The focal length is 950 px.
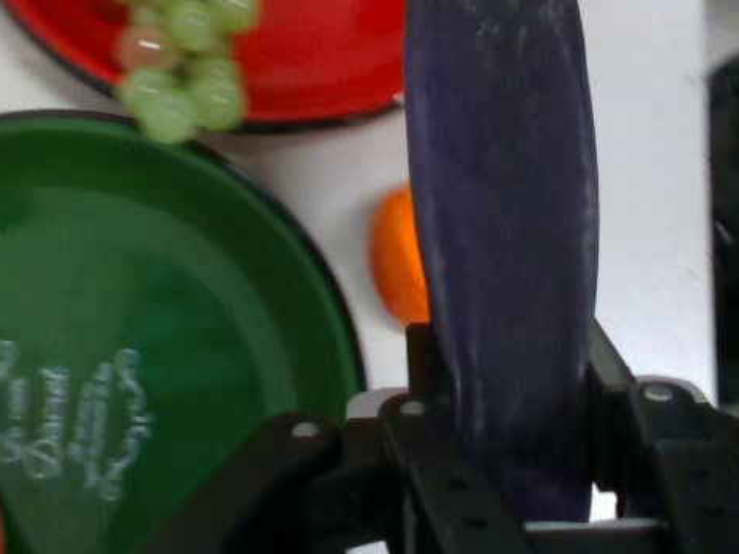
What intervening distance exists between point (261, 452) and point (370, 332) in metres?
0.217

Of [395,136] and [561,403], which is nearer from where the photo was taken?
[561,403]

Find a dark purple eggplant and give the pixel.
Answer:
[504,187]

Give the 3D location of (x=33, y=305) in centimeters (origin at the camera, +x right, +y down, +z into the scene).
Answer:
(-12.3, 1.0, 34.9)

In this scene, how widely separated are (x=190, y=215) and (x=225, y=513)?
0.232m

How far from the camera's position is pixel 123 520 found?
339mm

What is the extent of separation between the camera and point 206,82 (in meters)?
0.320

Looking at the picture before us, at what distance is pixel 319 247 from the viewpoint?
0.363m

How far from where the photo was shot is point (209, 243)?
0.346m

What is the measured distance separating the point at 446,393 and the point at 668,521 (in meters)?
0.055

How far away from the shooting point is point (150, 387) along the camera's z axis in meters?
0.346

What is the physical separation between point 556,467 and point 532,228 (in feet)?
0.143

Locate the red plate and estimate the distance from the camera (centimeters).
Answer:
[318,29], 37.5 centimeters

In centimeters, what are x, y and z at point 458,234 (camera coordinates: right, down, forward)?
(1.6, -0.8, 16.8)

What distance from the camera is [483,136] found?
16.5cm

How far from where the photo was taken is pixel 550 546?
0.118 meters

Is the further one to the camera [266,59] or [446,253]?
[266,59]

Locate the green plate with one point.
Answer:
(144,360)

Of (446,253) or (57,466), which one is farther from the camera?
(57,466)

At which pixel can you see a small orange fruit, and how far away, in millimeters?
(397, 258), 322 millimeters

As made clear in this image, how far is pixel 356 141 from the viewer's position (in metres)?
0.371
